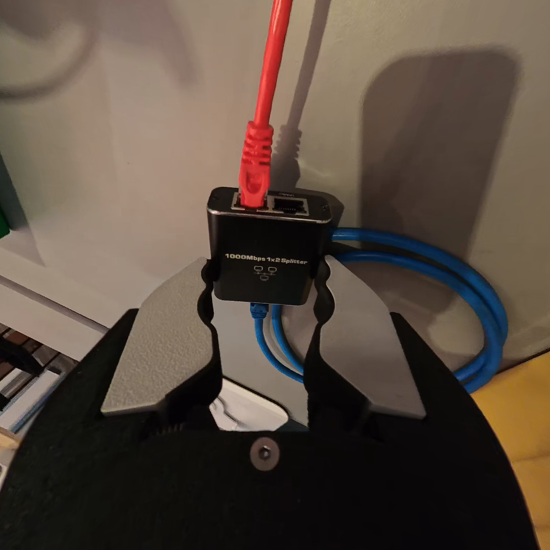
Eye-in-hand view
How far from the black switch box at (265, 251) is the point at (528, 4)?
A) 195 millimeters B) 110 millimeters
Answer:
B) 110 millimeters
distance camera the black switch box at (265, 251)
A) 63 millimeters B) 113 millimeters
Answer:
B) 113 millimeters
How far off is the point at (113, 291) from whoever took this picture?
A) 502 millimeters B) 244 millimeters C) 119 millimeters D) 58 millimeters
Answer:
B) 244 millimeters
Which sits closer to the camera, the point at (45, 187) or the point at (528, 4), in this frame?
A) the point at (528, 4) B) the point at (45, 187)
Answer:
A) the point at (528, 4)
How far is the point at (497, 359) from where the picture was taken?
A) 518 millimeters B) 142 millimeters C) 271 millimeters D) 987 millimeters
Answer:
B) 142 millimeters
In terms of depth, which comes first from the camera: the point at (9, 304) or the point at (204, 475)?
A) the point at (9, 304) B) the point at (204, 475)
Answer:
B) the point at (204, 475)
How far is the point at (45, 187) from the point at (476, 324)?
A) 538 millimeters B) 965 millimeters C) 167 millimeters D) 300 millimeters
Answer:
D) 300 millimeters
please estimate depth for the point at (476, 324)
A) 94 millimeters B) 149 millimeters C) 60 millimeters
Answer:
B) 149 millimeters
